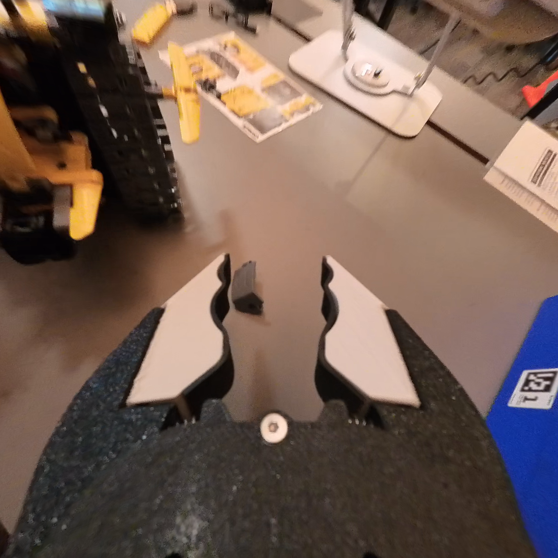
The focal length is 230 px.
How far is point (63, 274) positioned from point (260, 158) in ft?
0.730

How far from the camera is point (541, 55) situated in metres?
2.533

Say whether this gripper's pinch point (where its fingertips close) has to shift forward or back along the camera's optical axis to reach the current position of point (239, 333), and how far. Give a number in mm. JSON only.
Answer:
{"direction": "forward", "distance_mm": 43}

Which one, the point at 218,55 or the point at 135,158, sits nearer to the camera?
the point at 135,158

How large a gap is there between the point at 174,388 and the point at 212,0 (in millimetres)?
589

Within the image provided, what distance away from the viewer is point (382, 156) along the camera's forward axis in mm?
313

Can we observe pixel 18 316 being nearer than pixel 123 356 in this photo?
No

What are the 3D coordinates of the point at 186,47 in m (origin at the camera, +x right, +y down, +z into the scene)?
(-0.130, -0.324, 0.329)

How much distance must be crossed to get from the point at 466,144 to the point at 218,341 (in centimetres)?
46.9

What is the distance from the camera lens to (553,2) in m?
0.190

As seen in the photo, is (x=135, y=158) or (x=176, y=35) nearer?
(x=135, y=158)

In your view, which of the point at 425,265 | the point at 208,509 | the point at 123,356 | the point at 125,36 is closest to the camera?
the point at 208,509

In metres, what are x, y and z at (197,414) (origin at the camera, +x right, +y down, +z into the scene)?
(-0.023, 0.039, 0.067)

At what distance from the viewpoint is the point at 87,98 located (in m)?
0.138

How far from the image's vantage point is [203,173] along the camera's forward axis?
0.252 metres

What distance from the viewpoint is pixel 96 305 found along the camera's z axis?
185mm

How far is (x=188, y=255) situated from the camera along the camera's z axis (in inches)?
8.45

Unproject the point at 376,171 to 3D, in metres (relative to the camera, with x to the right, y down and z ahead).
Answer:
(0.125, -0.137, 0.299)

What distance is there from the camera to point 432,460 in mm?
50

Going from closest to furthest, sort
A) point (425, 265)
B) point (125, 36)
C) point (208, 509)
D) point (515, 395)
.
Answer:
point (208, 509) < point (515, 395) < point (425, 265) < point (125, 36)

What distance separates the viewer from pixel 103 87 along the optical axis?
13.7cm

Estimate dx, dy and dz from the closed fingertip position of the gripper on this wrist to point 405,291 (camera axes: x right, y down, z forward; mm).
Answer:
(128, 27, 85)

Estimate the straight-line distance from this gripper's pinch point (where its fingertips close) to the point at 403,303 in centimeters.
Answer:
15.2

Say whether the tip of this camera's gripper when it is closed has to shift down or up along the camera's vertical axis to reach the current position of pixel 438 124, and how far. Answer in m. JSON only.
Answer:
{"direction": "up", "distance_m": 0.226}

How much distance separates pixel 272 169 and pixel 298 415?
0.250 metres

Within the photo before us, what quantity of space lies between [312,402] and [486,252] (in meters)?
0.270

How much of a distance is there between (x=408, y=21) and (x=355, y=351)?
3.558 m
